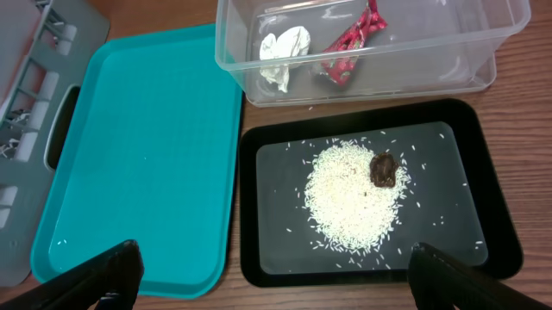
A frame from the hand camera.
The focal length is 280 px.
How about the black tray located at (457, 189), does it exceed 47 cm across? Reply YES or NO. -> NO
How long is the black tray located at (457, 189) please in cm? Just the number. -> 27.2
